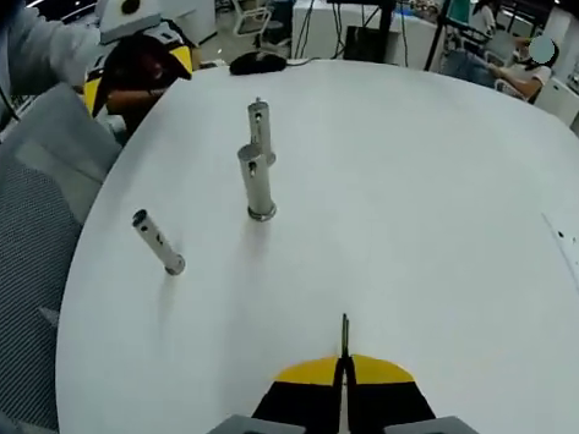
[request] From this vantage point, how far off is the bare pin at pixel [158, 242], in inches?
[reply] 6.4 inches.
[request] Estimate depth: the point at [378, 292]. [inches]
[reply] 6.9 inches.
[request] Which is farther from the spot the photo was taken from, the point at [313, 87] or the point at [389, 119]?
[reply] The point at [313, 87].
[request] Estimate depth: the point at [453, 64]. [inches]
[reply] 53.1 inches.
[request] the depth at the point at [389, 132], in inches?
[reply] 11.9 inches.
[request] Tell me the distance from the viewpoint to the point at [447, 342]. [inches]
[reply] 5.7 inches.
